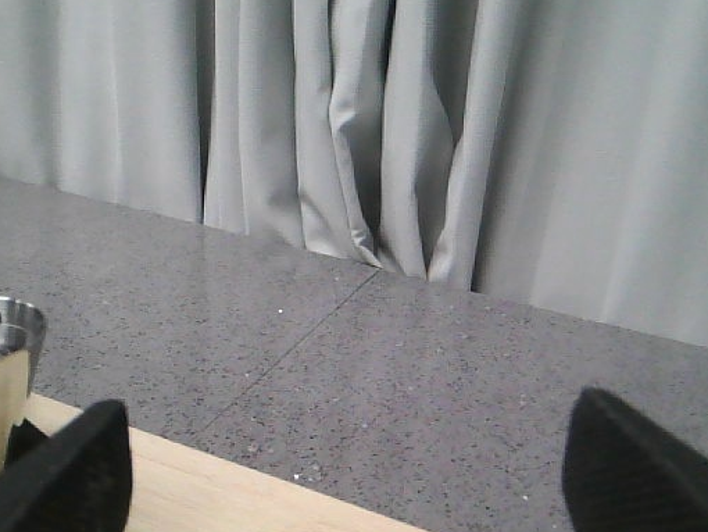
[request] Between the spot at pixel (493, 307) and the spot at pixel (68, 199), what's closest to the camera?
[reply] The spot at pixel (493, 307) is nearer the lens.
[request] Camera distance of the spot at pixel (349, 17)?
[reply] Looks like 55.4 centimeters.
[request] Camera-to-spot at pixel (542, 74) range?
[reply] 57.4 centimeters or so.
